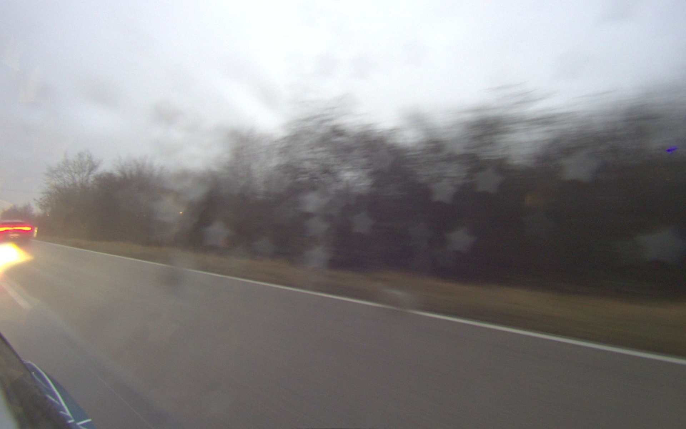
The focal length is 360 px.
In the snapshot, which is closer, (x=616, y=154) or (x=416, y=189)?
(x=616, y=154)

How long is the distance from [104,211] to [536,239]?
34755 mm

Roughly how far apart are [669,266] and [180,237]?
21.1m

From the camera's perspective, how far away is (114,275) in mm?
9898

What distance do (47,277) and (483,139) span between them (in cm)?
1256

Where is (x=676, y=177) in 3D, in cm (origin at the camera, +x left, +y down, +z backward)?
(-684, -70, -719)

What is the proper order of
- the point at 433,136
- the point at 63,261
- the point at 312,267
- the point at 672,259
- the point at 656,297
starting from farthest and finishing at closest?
the point at 63,261
the point at 312,267
the point at 433,136
the point at 672,259
the point at 656,297

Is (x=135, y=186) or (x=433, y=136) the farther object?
(x=135, y=186)

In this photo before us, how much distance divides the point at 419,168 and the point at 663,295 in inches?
240

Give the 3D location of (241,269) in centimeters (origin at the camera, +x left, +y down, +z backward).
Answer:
(288, 165, -1071)

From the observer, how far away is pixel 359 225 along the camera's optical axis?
38.4 ft

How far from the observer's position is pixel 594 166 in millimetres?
8169

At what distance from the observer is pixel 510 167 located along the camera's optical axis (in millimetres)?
9091

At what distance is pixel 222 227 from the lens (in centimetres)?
1844

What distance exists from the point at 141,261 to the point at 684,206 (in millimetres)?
15304

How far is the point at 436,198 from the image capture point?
10218 millimetres

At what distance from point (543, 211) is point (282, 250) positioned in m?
9.09

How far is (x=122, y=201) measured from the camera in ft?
96.2

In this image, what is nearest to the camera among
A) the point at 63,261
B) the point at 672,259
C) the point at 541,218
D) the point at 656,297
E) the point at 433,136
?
the point at 656,297

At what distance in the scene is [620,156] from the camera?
7.62 metres

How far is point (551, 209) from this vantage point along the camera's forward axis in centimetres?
897

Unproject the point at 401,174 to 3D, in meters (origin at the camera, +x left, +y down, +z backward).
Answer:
(-2.30, -1.36, -12.89)
